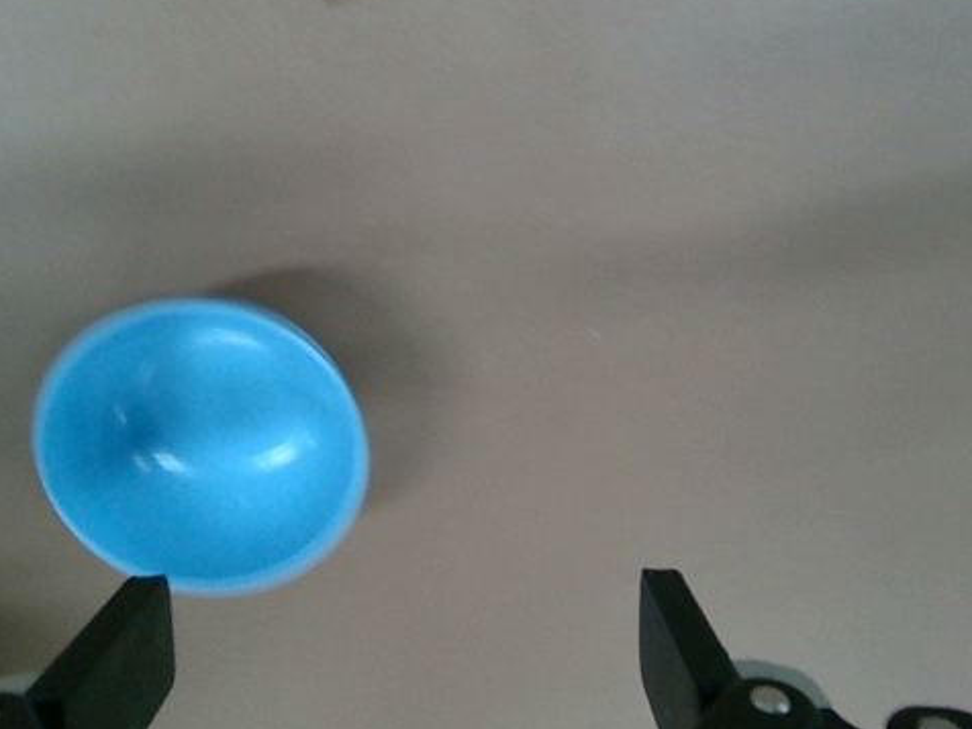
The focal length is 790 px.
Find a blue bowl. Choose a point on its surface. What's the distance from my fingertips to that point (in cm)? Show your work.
Where the fingertips would meet: pixel (410, 587), depth ≈ 16.4 cm
Blue bowl: pixel (201, 442), depth ≈ 37.1 cm
Forward = object depth - fingertip depth = 37.1 - 16.4 = 20.7 cm
Right of the fingertips ≈ -11.1 cm
Down from the fingertips ≈ 1.0 cm
Distance = √(forward² + right² + down²) = √(20.7² + (-11.1)² + 1.0²) = 23.5 cm
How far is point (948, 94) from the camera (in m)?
0.36
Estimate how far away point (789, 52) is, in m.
0.35
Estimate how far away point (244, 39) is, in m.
0.33
